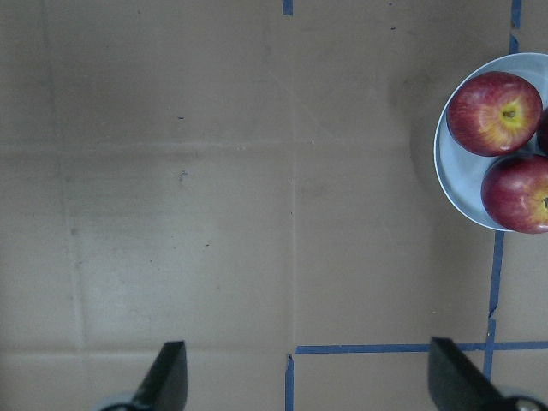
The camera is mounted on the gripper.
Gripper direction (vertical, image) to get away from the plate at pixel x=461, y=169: down.
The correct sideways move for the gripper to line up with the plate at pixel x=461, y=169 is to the right.
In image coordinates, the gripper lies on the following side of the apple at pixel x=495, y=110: left.
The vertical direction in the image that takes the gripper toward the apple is up.
